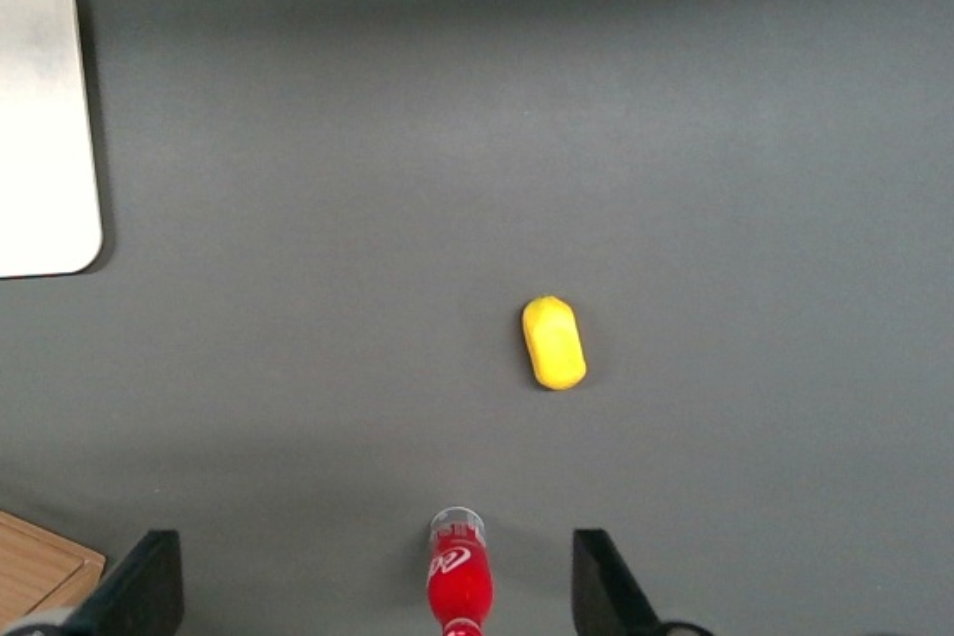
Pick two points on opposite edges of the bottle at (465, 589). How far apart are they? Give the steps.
True size ~ 5.1 cm
Opposite edges: (427, 589), (493, 589)
Size in pixels = 493 - 427 = 66 px
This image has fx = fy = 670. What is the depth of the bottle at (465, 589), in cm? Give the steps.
Depth = focal length * true size / size in pixels = 670 * 5.1 / 66 = 51.8 cm
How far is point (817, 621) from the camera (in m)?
0.630
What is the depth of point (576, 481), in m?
0.621
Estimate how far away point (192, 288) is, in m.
0.608
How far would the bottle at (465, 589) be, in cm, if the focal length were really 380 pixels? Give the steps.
Depth = focal length * true size / size in pixels = 380 * 5.1 / 66 = 29.4 cm
